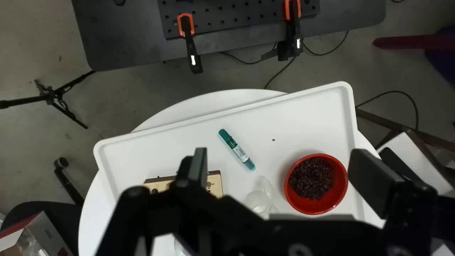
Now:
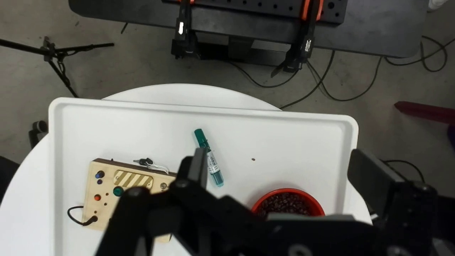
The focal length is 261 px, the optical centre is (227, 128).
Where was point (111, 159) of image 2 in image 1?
[157, 176]
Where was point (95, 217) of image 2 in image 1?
hidden
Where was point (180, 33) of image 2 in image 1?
[194, 64]
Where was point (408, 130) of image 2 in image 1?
[391, 62]
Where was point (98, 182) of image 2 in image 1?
hidden
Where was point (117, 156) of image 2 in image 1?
[162, 172]
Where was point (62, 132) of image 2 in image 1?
[109, 168]
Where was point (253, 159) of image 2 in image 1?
[273, 140]
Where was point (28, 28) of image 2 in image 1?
[15, 77]
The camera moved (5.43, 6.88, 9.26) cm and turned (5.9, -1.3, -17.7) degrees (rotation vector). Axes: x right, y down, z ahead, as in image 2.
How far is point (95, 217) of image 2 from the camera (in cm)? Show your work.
In image 1: hidden, so can't triangulate
Estimated depth ≈ 59.5 cm
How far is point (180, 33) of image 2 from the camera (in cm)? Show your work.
In image 1: (194, 64)
Lens distortion: small
Corrected for the turn = (194, 64) rotated by (-5.9, 1.3, 17.7) degrees = (217, 86)
Disparity in y = 86 − 33 = 53 px
Pixels from centre = 86 − 128 = -42 px
Depth = (focal length × move down − pixels from centre × move ahead) ÷ disparity = (261 × 6.88 − (-42) × 9.26) ÷ 53 = (1795.68 − (-388.92)) ÷ 53 = 2184.6 ÷ 53 = 41.2 cm
